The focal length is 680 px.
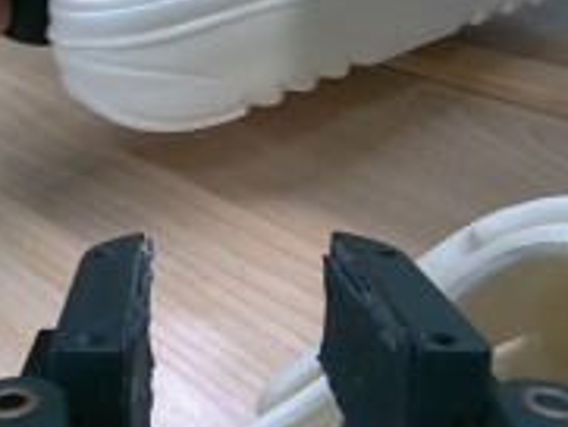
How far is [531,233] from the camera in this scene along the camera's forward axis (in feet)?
0.41

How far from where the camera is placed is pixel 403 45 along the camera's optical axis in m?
0.28

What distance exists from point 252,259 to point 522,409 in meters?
0.19

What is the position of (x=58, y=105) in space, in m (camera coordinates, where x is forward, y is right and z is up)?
(0.360, -0.123, 0.059)

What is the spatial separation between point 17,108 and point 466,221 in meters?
0.24

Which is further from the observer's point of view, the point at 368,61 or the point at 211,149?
the point at 211,149

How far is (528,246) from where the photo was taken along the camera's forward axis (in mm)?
126

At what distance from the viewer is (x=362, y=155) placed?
301mm

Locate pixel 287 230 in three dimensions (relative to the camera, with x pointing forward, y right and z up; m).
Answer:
(0.272, 0.000, -0.007)

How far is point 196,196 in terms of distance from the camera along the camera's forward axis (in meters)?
0.29

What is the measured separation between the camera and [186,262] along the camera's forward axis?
0.869ft

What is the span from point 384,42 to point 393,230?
0.07 m

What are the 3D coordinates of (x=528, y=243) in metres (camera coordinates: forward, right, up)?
(0.126, 0.042, -0.005)

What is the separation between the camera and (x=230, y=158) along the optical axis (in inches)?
12.19

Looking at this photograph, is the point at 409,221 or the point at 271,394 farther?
the point at 409,221

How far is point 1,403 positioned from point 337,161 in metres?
0.24

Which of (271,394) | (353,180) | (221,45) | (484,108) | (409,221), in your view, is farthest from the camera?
(484,108)

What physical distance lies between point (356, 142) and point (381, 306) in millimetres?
226

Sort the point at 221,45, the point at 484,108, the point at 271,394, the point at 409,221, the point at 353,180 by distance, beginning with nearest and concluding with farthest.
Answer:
1. the point at 271,394
2. the point at 221,45
3. the point at 409,221
4. the point at 353,180
5. the point at 484,108

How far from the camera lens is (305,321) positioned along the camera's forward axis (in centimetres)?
23.8

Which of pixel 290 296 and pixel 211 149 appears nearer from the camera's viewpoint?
pixel 290 296

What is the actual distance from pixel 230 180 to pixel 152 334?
0.282 ft

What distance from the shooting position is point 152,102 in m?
0.25
